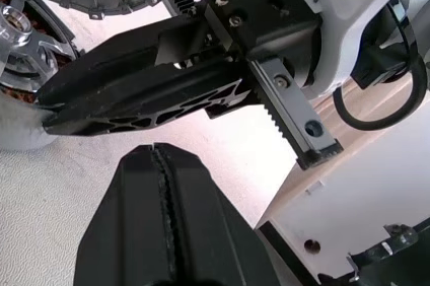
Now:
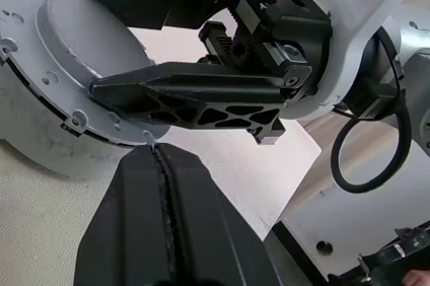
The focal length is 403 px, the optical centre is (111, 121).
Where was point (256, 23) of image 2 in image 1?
[229, 41]
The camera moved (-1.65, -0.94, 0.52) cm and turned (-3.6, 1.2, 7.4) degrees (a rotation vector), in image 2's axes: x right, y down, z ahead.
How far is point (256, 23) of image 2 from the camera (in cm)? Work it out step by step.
In image 1: (229, 41)
Lens distortion: small
Corrected for the turn = (229, 41) rotated by (3.6, -1.2, -7.4) degrees = (209, 1)
Parallax in x = 209 − 256 = -47 px
Pixels from centre = 209 − 111 = 98 px
Depth = (focal length × move right − pixels from centre × move ahead) / parallax = (403 × (-1.65) − 98 × 0.52) / (-47) = (-664.95 − 50.96) / (-47) = -715.91 / (-47) = 15.2 cm
